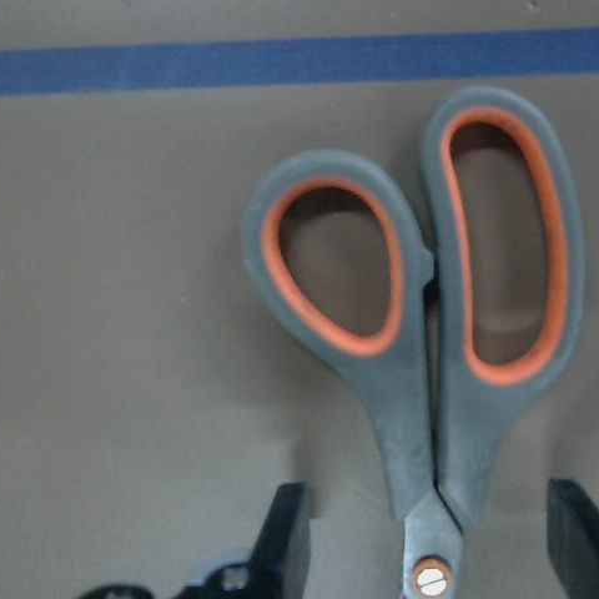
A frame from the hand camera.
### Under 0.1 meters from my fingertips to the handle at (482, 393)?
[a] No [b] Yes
b

